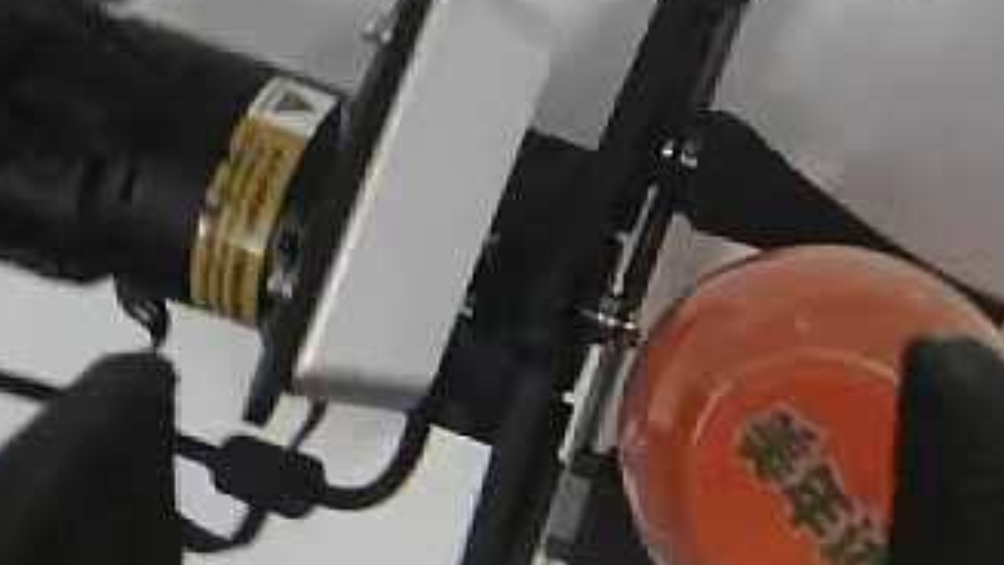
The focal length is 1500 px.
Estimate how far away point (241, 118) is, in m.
0.313
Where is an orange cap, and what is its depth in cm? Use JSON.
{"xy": [756, 446], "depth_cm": 16.4}
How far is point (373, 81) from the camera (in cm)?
24.6
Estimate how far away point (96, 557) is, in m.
0.098
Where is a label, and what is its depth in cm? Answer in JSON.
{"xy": [287, 115], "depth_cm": 31.3}
